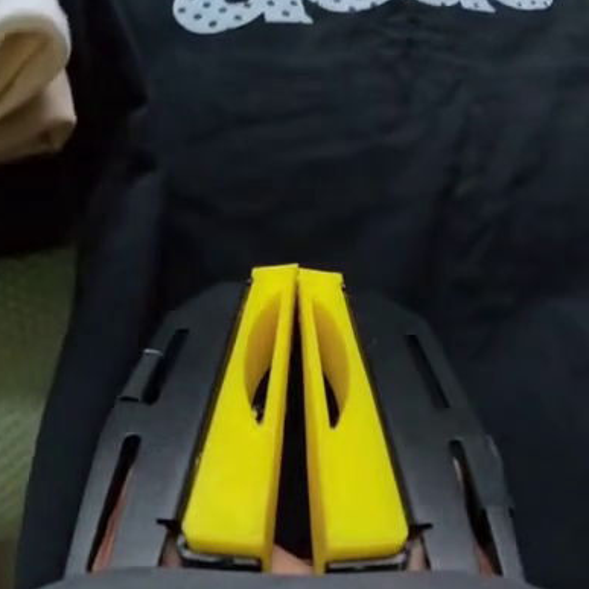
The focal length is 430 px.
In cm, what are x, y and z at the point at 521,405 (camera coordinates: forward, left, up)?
(25.6, -15.2, -7.4)

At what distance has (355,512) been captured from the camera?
66mm

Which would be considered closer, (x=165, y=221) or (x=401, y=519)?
(x=401, y=519)

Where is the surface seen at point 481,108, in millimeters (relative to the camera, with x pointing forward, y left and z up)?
(289, -142, 142)

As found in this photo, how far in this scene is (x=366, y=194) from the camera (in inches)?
10.34

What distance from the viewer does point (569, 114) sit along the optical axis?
11.87 inches

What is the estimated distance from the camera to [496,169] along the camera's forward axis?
0.277 metres

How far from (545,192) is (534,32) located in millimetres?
178

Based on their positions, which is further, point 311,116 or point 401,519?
point 311,116

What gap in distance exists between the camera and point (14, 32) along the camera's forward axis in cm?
11.6

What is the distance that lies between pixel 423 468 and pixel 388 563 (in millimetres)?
19

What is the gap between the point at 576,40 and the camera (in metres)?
0.322

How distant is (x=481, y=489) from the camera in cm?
6.8

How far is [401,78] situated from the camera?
0.283 meters

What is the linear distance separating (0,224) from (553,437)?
0.376 metres

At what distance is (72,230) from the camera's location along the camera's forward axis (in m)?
0.236

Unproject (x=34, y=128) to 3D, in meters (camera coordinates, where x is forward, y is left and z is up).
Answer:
(0.168, 0.120, 0.076)

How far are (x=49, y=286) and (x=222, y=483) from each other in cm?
22.3

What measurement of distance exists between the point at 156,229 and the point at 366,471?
201 millimetres

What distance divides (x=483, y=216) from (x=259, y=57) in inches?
7.42

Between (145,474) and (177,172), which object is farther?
(177,172)
